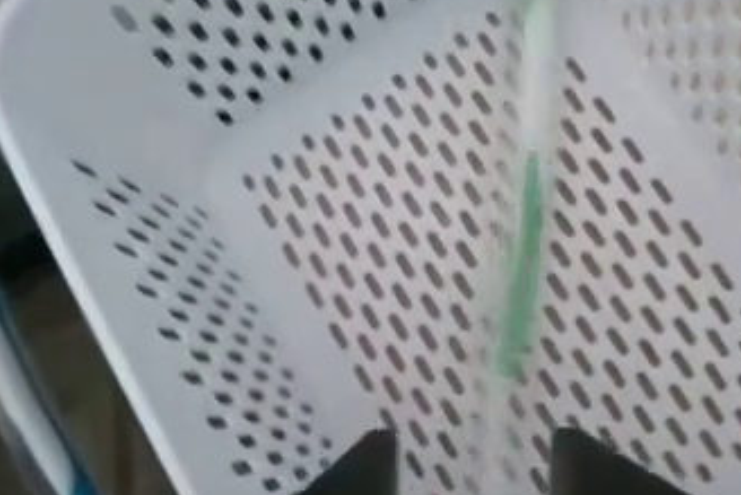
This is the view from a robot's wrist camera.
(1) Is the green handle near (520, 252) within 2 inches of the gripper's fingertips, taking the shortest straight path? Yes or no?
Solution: No
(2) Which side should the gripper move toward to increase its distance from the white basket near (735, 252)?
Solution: left
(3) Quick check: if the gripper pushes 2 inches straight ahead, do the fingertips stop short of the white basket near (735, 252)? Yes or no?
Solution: Yes
